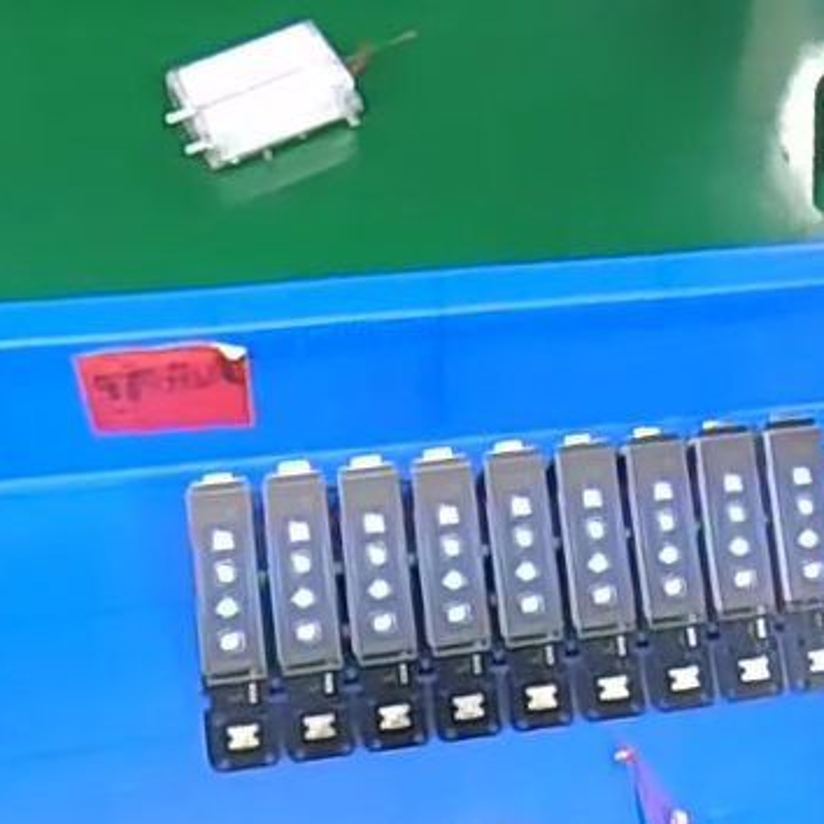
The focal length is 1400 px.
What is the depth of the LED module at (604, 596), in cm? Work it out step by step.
Edges: (584, 436), (613, 718)
Real size ≈ 8.1 cm
Size in pixels = √((613 - 584)² + (718 - 436)²) = 283 px
Distance from the camera = focal length × real size / size in pixels = 1400 × 8.1 / 283 = 40.1 cm
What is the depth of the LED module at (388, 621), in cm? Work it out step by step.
Edges: (363, 457), (397, 746)
Real size ≈ 8.1 cm
Size in pixels = √((397 - 363)² + (746 - 457)²) = 291 px
Distance from the camera = focal length × real size / size in pixels = 1400 × 8.1 / 291 = 39.0 cm
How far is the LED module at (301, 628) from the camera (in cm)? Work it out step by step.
Edges: (290, 462), (321, 758)
Real size ≈ 8.3 cm
Size in pixels = √((321 - 290)² + (758 - 462)²) = 298 px
Distance from the camera = focal length × real size / size in pixels = 1400 × 8.3 / 298 = 39.0 cm
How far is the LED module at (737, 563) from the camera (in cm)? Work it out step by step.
Edges: (723, 426), (754, 698)
Real size ≈ 7.9 cm
Size in pixels = √((754 - 723)² + (698 - 426)²) = 274 px
Distance from the camera = focal length × real size / size in pixels = 1400 × 7.9 / 274 = 40.4 cm
